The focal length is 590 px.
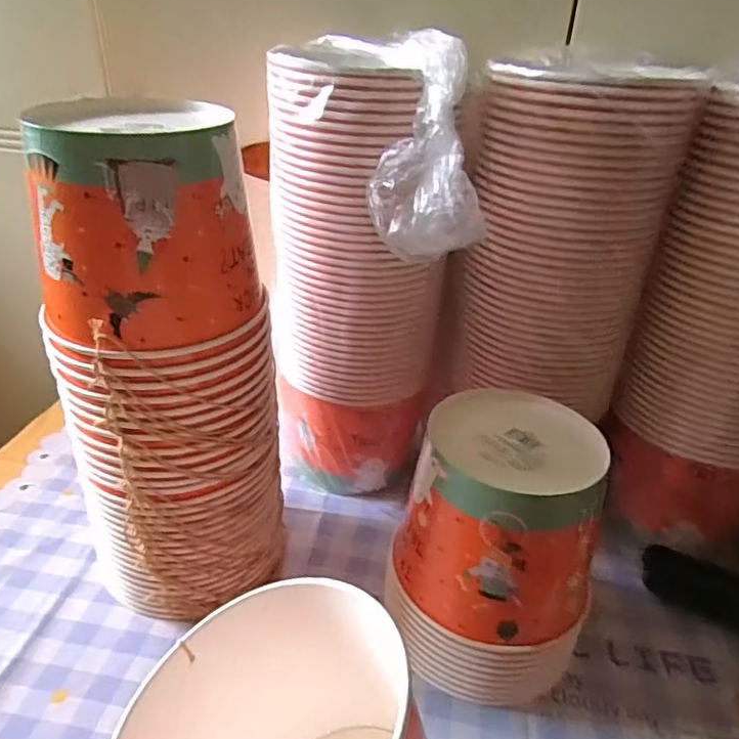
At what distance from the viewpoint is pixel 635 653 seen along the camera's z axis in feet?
1.696

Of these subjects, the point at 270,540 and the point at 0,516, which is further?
the point at 0,516

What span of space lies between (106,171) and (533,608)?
1.320 feet

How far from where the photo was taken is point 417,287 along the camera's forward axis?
0.537 metres

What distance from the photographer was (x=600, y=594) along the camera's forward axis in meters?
0.567

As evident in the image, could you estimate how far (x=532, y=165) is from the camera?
0.465 meters

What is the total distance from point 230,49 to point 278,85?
22.3 centimetres

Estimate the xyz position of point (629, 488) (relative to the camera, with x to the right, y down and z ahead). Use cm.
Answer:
(26.5, 12.1, 60.5)

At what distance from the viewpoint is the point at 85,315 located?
0.380 meters

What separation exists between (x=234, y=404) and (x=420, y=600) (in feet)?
0.680

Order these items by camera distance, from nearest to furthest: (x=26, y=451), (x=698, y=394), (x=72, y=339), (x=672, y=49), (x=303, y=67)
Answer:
(x=72, y=339) < (x=303, y=67) < (x=698, y=394) < (x=26, y=451) < (x=672, y=49)

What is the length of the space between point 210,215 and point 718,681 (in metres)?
0.544

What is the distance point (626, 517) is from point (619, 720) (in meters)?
0.199

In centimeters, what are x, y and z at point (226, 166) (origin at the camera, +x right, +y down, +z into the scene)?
(-9.2, -13.2, 38.6)

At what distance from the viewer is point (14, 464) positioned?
0.681 m

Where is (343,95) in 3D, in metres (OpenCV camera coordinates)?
(-0.019, -0.203, 0.444)

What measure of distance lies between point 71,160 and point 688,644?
610 mm

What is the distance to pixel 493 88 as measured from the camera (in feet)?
1.563

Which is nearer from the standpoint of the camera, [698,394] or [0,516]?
[698,394]

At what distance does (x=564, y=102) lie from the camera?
1.437 feet

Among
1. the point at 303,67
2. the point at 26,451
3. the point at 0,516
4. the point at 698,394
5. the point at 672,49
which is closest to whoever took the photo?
the point at 303,67

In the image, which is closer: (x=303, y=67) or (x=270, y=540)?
(x=303, y=67)

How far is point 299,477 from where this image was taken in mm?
683
